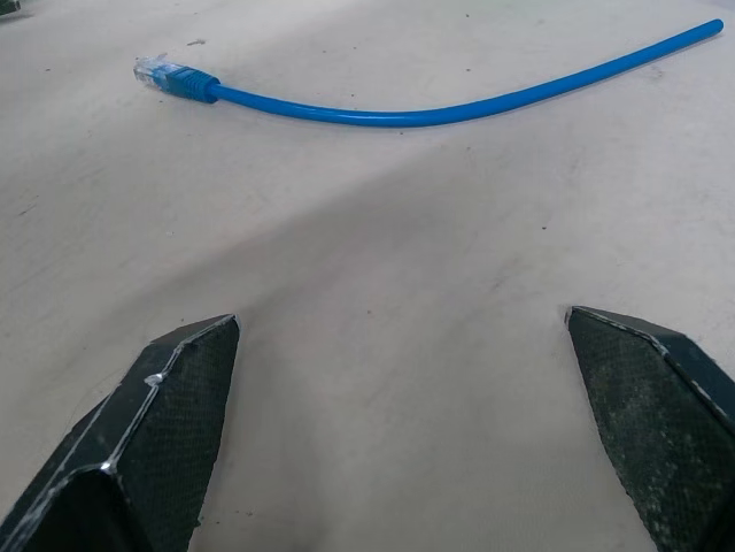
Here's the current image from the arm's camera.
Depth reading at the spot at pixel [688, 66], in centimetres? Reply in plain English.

16.2 cm or so.

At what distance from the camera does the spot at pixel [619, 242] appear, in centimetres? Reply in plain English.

Roughly 11.7 cm from the viewpoint.

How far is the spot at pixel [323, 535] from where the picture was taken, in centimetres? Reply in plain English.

Roughly 8.0 cm from the viewpoint.

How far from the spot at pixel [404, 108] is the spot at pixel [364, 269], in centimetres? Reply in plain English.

Just about 7.1 cm.

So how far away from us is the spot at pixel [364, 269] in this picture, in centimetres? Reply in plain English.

I'd say 11.6 cm.

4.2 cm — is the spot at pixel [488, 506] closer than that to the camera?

no

